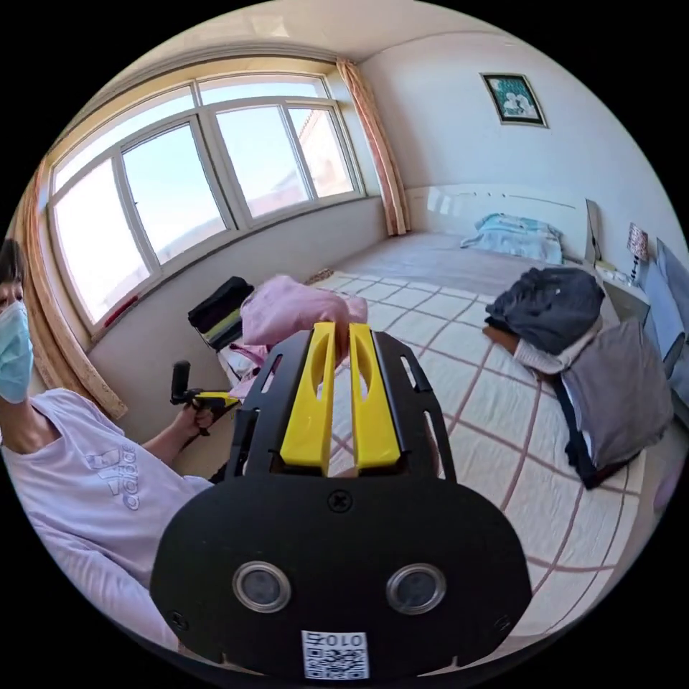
> In this picture, how far from the camera is the point at column 345, row 207? (in cm)
Around 158.4cm.
> In the actual world, the point at column 433, row 258 is how far from the point at column 367, row 420? (in cm)
My estimate is 151.2cm.
> For this photo, is the point at column 367, row 420 or the point at column 433, row 258 closer to the camera?
Pretty sure it's the point at column 367, row 420.
> From this vantage point, how far off is the point at column 349, row 461? (in cm)
Close to 43.0cm.
> What distance separates the point at column 349, row 461 from the point at column 410, row 423? (in cm)
That's roughly 42.6cm.
> Which is the more distant of the point at column 410, row 423 and the point at column 230, row 217?
The more distant is the point at column 230, row 217.
> Could you estimate how far the point at column 208, row 280 is from the camera? (in cm)
About 113.4cm from the camera.
